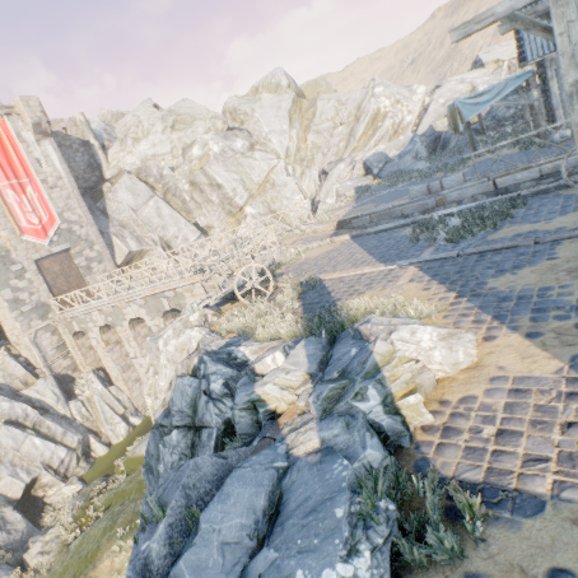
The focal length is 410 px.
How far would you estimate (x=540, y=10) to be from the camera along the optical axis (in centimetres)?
786

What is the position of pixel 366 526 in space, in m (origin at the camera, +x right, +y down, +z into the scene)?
(0.61, 1.92, 3.37)

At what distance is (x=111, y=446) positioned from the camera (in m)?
24.4

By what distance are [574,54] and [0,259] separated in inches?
1124

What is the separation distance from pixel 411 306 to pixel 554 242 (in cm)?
323

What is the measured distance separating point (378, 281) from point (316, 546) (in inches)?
282

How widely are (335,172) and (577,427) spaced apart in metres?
31.8

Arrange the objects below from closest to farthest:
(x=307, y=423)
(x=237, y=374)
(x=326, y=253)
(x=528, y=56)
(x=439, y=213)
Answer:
1. (x=307, y=423)
2. (x=237, y=374)
3. (x=439, y=213)
4. (x=326, y=253)
5. (x=528, y=56)

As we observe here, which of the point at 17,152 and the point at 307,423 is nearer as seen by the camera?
the point at 307,423

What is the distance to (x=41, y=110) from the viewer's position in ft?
91.5

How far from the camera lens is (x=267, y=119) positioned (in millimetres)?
37852

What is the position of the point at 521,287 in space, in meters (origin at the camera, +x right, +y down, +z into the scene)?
(3.74, -0.03, 7.10)

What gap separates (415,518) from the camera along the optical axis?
3.50 metres

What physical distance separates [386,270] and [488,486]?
703 cm

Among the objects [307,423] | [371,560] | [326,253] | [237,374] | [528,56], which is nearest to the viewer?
[371,560]

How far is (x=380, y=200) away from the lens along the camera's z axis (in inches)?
848

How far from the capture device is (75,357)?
26948 millimetres

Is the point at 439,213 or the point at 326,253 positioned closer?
the point at 439,213

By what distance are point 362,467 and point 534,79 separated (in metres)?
20.0

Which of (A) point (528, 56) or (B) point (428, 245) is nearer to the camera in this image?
(B) point (428, 245)

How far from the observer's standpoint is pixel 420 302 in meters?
7.91

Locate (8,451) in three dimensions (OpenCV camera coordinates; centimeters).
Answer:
(-1506, 868, 2024)

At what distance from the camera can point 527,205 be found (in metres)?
11.3
